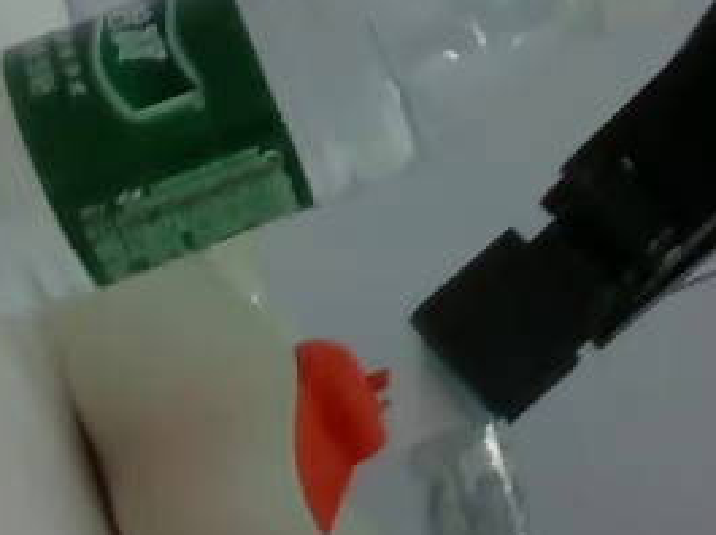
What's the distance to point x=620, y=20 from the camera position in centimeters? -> 37.6
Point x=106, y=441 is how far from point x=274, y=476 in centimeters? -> 5.7
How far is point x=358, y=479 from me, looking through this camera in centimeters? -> 69.4
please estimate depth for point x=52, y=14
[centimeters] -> 77.9
